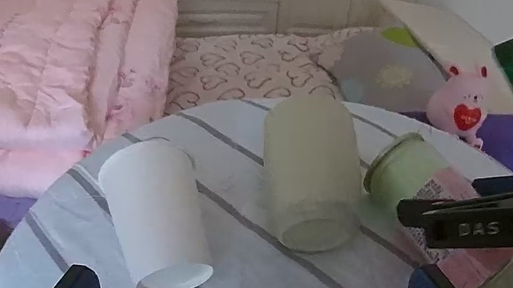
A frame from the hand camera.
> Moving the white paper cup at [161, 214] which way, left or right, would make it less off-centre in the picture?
Right.
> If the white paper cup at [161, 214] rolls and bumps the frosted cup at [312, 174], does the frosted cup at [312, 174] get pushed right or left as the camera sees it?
Right.
